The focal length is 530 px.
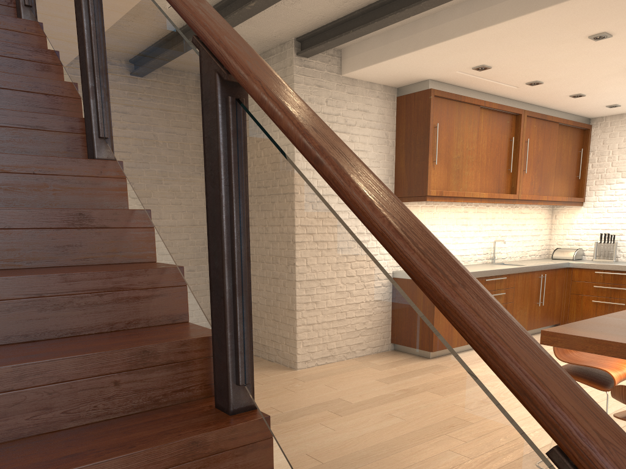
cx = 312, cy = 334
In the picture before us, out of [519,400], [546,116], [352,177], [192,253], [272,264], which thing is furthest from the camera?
[546,116]

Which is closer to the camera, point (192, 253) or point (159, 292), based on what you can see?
point (192, 253)

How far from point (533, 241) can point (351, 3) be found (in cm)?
476

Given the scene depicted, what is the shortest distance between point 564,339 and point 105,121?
7.26 ft

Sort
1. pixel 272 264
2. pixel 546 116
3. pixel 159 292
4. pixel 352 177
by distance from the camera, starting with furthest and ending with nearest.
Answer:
pixel 546 116 > pixel 159 292 > pixel 272 264 > pixel 352 177

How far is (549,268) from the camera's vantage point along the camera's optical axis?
6786 mm

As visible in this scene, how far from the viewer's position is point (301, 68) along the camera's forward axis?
15.7ft

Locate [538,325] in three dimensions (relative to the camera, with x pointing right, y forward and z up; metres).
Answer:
(2.91, 6.88, 0.11)

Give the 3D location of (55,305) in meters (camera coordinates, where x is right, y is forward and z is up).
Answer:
(-0.75, 1.54, 0.08)

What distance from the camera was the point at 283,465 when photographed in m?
3.23

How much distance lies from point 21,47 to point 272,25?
251cm

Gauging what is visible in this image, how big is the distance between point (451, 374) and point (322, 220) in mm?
426

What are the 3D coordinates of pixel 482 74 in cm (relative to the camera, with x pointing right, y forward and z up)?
(160, 503, 245)

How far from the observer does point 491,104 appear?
581cm

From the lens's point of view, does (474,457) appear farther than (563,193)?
No

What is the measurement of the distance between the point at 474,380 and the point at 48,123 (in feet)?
6.68

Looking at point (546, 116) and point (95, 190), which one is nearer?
point (95, 190)

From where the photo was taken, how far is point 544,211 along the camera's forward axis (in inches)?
301

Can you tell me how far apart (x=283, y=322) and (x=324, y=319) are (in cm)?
16

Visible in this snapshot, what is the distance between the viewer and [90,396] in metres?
1.40

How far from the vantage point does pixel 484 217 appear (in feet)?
22.3

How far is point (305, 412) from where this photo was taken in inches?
48.9

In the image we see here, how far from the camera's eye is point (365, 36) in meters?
4.68
